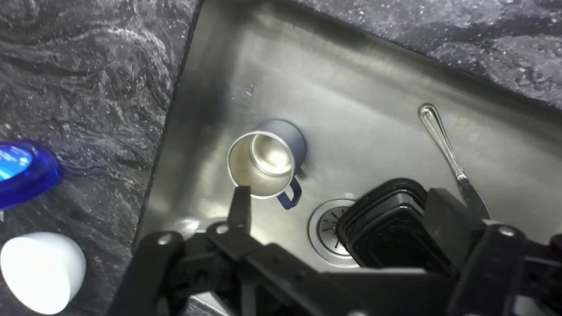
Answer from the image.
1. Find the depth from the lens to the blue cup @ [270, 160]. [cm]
Its depth is about 50.0 cm.
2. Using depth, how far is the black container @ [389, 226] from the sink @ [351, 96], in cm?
I get 18.5 cm.
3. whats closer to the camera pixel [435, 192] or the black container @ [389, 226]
That's pixel [435, 192].
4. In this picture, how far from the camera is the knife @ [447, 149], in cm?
Somewhere near 42.6 cm.
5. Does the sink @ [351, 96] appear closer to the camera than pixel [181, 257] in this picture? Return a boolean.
false
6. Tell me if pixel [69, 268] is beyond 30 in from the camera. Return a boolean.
false
